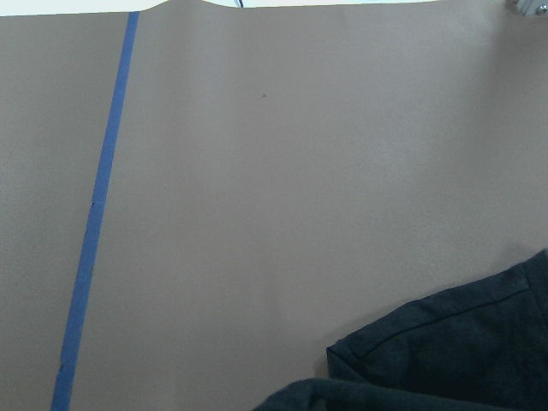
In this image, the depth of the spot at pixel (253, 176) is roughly 29.4 centimeters.
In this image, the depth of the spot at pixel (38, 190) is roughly 28.8 centimeters.
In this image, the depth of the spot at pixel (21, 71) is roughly 34.6 centimeters.
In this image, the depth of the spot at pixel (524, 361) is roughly 22.2 centimeters.
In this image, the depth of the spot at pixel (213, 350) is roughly 23.5 centimeters.
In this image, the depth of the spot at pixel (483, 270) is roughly 26.0 centimeters.
